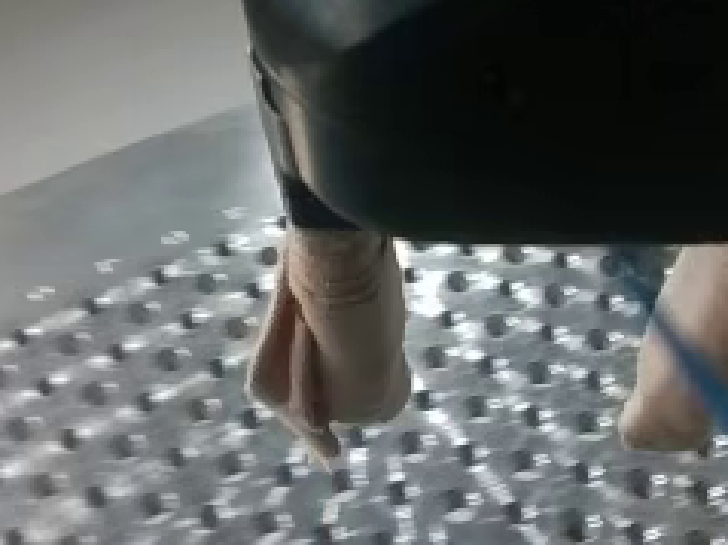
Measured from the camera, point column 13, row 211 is 29.8 cm away.
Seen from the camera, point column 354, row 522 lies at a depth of 21.3 cm.
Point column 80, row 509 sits 22.4 cm from the camera.
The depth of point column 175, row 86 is 34.2 cm.
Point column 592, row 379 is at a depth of 23.3 cm.
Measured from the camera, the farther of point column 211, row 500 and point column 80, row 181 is point column 80, row 181.
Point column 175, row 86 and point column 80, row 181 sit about 5.7 cm from each other.
